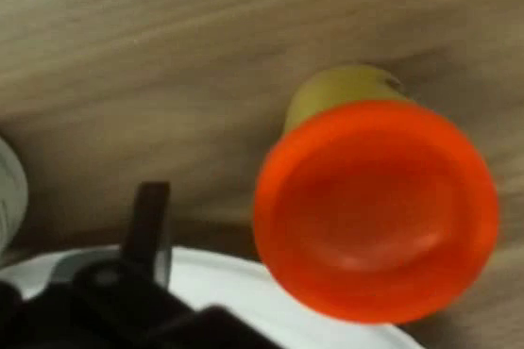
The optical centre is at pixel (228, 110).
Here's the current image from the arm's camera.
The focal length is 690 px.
Could you estimate the x, y, z coordinates of the orange lid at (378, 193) relative to the camera? I'd like them in m, and the axes are x right, y down, z forward. (0.032, 0.018, 0.147)
